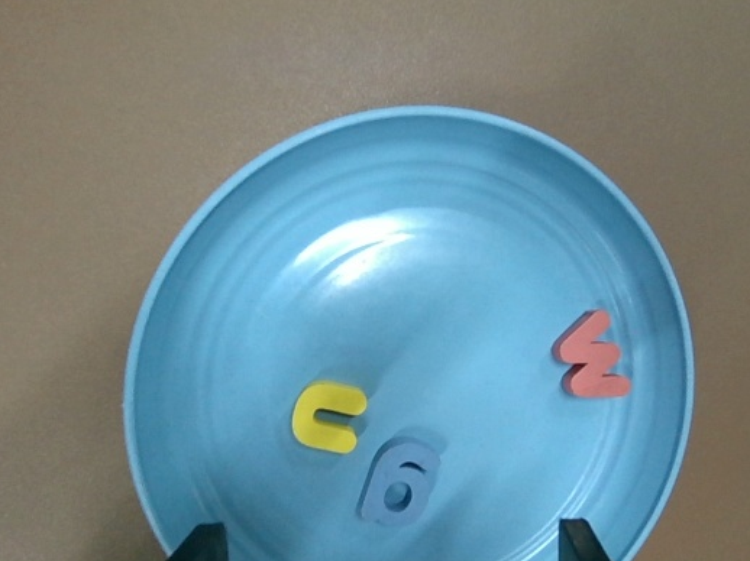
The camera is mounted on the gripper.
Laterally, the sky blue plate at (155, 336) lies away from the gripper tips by 7.5 cm left.
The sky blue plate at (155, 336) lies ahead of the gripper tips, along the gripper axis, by 1.6 cm.
